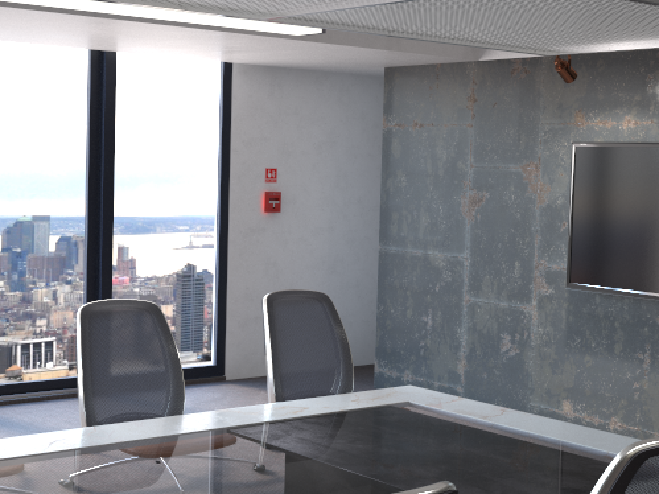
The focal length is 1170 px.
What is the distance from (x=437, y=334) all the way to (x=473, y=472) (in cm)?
486

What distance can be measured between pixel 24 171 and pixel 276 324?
366 cm

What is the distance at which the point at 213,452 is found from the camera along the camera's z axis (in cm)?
409

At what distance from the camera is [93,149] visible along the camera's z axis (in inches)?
340

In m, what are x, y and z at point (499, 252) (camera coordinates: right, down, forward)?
(1.20, 0.04, 8.30)

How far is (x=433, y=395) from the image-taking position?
5.22 m

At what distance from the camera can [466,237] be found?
336 inches

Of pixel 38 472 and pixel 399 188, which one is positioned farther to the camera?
pixel 399 188

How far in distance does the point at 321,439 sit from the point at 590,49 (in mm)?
2168

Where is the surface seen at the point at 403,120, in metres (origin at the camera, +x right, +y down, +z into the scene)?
(0.57, -0.97, 9.02)

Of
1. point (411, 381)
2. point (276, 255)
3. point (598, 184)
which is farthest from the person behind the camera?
point (276, 255)

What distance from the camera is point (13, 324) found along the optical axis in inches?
329

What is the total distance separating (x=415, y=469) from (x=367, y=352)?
650 cm

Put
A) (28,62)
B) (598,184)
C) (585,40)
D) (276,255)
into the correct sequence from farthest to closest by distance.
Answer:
1. (276,255)
2. (28,62)
3. (598,184)
4. (585,40)

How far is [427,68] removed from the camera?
347 inches

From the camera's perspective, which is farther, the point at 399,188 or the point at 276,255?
the point at 276,255

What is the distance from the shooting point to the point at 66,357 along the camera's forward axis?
8652 mm

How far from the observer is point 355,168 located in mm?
10201

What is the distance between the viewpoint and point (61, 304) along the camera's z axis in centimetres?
859

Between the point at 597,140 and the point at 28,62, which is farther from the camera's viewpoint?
the point at 28,62

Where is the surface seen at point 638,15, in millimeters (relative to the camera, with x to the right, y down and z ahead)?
(1082, -812, 4115)

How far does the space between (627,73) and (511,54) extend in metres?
0.99

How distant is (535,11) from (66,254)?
530 centimetres
